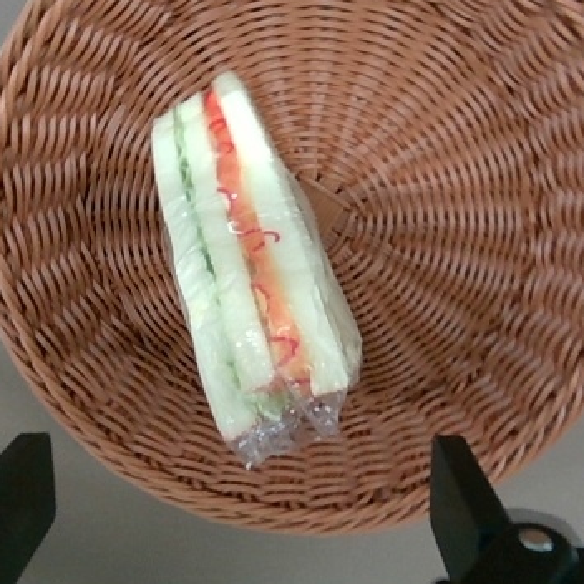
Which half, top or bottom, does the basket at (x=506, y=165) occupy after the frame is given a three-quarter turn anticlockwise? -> bottom
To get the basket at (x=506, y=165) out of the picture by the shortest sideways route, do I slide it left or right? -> right
